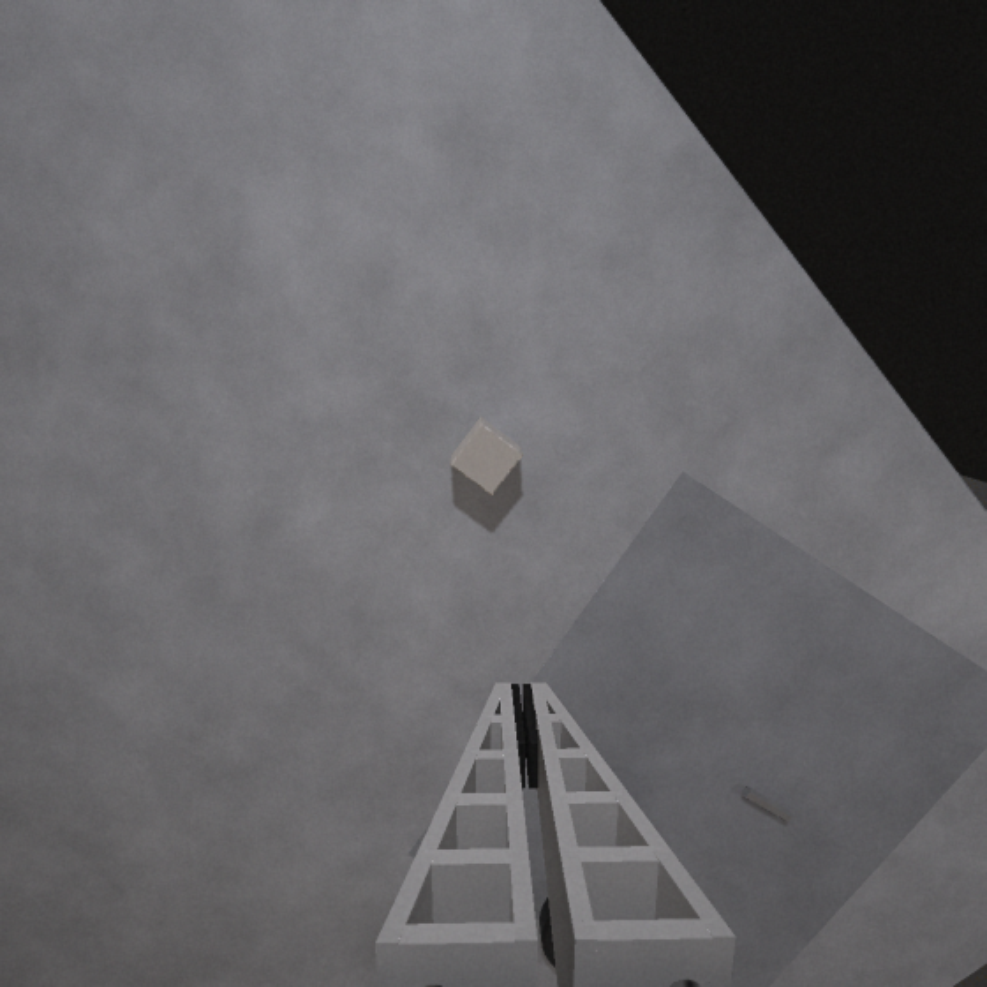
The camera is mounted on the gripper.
Q: Give the two-axis move, ignoring depth, that centers the gripper on the block at [485, 455]. A rough figure will do.
A: Shift 1 cm left and 2 cm up.
Q: Give the two-axis move, ignoring depth, that centers the gripper on pixel [496, 140]. A rough figure will do.
A: Shift 0 cm left and 21 cm up.
Q: Give the two-axis move, ignoring depth, that centers the gripper on pixel [808, 386]. A rough figure will do.
A: Shift 21 cm right and 6 cm up.
Q: find the forward offset of the block at [485, 455] from the fingertips along the approach axis
A rough figure will do.
A: Something like 25 cm.
Q: How far forward until the jaws are level with pixel [265, 564]? A rough figure will do.
A: Close to 28 cm.
Q: What is the lateral distance, with direction, from the gripper tips to pixel [265, 564]? A rough figure will do.
A: Best guess: 16 cm left.
